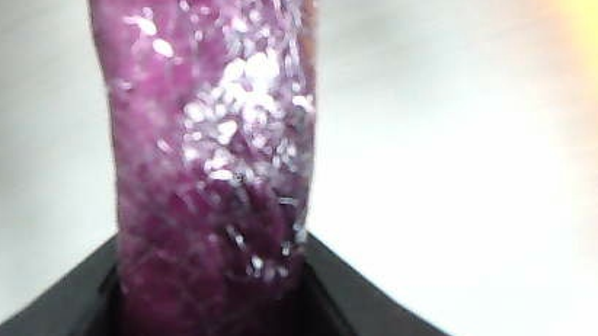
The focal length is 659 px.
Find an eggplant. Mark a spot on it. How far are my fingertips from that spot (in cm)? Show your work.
Where the fingertips would meet: at (209, 246), depth ≈ 13.3 cm
Eggplant: at (203, 98), depth ≈ 8.4 cm
Ahead = object depth - fingertip depth = 8.4 - 13.3 = -4.9 cm
Right of the fingertips ≈ -0.1 cm
Down from the fingertips ≈ -2.9 cm
Total distance = sqrt(ahead^2 + right^2 + down^2) = sqrt((-4.9)^2 + (-0.1)^2 + (-2.9)^2) = 5.7 cm
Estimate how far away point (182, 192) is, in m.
0.087
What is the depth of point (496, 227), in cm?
33.8
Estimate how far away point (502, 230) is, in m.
0.339
